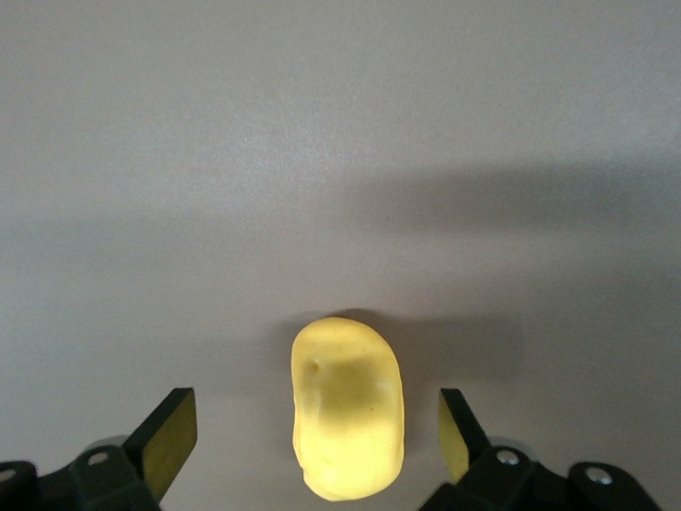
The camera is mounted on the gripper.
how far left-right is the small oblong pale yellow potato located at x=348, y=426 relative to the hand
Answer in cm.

1.2 centimeters right

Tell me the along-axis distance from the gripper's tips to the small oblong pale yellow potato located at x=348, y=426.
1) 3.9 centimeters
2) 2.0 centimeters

2

